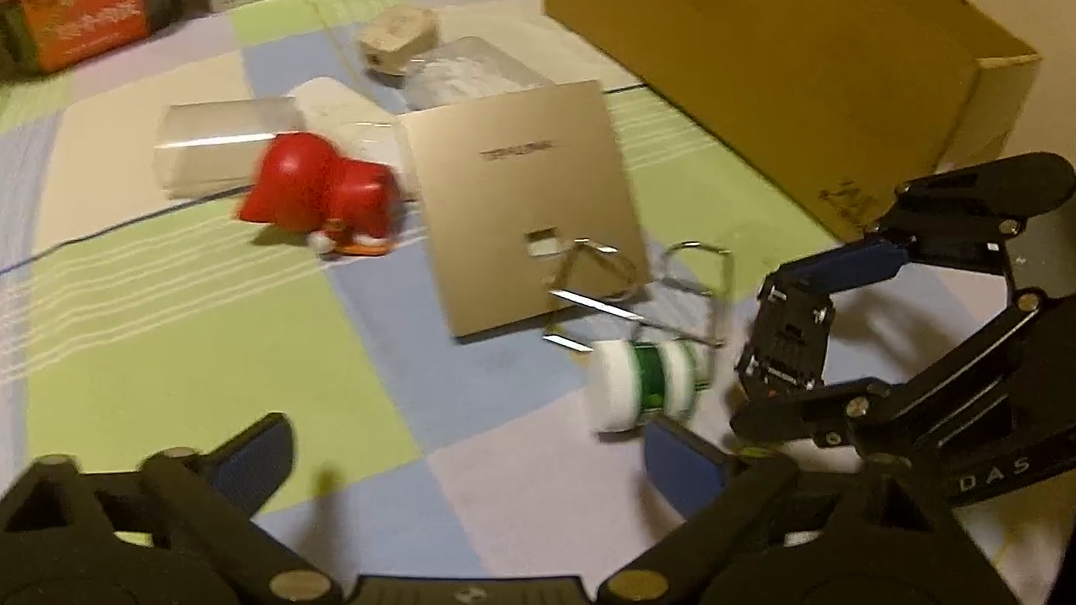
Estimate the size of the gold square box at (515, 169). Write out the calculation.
Physical span ≈ 8.7 cm
Edges: (496, 95), (553, 309)
Span in pixels = sqrt((553 - 496)^2 + (309 - 95)^2) = 221 px
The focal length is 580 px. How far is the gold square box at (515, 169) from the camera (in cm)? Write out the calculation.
Distance from the camera = focal length * physical span / span in pixels = 580 * 8.7 / 221 = 22.8 cm
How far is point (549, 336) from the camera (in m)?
0.220
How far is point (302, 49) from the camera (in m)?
0.388
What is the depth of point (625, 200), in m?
0.226
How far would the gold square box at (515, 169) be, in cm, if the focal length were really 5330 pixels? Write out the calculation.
Distance from the camera = focal length * physical span / span in pixels = 5330 * 8.7 / 221 = 209.8 cm
